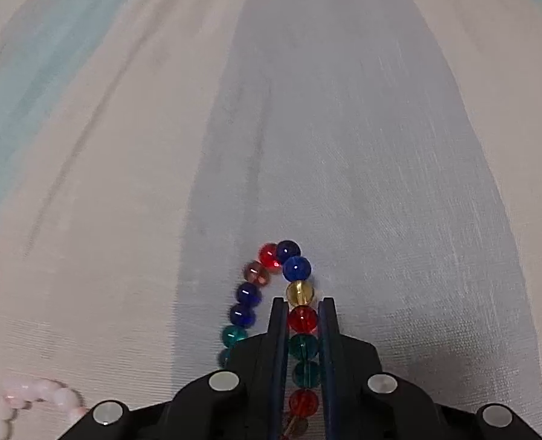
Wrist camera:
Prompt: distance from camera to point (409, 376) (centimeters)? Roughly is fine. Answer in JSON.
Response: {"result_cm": 12}

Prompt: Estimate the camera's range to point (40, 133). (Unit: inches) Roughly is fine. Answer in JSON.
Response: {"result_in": 9}

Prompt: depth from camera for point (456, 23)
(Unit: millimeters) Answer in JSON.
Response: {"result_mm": 234}

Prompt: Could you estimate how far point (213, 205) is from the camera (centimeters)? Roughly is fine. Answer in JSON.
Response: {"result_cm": 18}

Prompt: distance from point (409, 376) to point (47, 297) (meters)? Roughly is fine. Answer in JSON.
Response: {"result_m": 0.17}

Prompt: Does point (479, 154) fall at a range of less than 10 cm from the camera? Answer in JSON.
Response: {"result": false}

